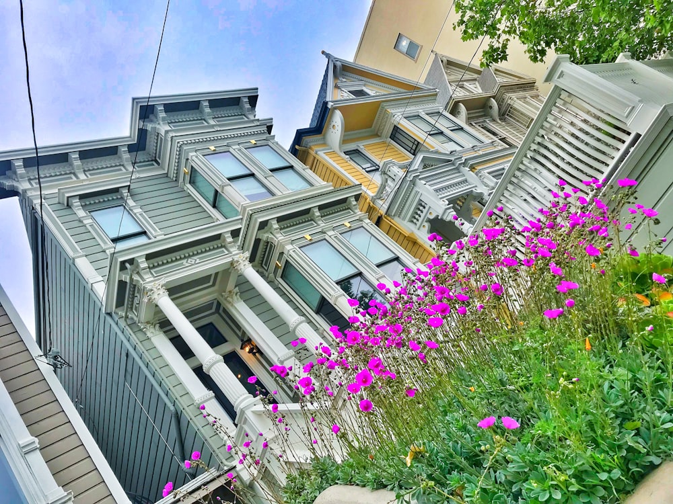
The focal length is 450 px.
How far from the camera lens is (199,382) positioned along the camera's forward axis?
6.59 meters

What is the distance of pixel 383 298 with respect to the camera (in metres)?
7.79

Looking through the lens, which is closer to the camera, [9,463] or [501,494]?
[501,494]

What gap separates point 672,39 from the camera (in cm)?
614

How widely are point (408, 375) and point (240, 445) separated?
143 inches

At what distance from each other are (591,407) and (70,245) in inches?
338

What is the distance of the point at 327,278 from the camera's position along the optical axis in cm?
779

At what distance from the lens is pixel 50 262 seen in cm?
903

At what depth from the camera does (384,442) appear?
9.28 ft

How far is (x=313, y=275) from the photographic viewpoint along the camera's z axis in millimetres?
7867

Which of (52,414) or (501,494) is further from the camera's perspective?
(52,414)

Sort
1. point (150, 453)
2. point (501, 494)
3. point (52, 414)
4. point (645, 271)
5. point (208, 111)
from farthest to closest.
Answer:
point (208, 111) → point (150, 453) → point (52, 414) → point (645, 271) → point (501, 494)

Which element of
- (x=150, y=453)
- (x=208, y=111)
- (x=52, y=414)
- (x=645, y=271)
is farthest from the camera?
(x=208, y=111)

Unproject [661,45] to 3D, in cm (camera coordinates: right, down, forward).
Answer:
(455, -289, 629)

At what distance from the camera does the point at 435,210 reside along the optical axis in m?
9.42

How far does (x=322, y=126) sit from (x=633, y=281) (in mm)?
9925

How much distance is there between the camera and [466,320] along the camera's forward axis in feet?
9.71

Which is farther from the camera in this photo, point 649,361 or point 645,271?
point 645,271

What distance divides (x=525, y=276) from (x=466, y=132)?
11037mm

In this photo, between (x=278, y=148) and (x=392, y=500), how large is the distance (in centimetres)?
893

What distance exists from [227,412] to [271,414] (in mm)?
3372

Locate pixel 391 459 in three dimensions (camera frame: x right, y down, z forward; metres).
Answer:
(0.33, 1.24, 2.69)

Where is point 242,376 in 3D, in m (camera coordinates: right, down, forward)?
(-1.65, 2.20, 7.92)
